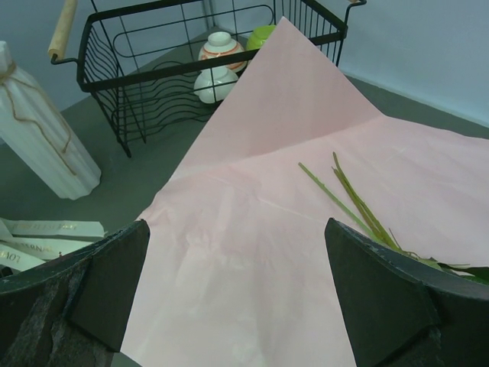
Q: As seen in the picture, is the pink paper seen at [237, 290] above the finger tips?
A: No.
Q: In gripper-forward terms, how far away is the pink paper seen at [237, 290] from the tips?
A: About 6.3 centimetres, forward only.
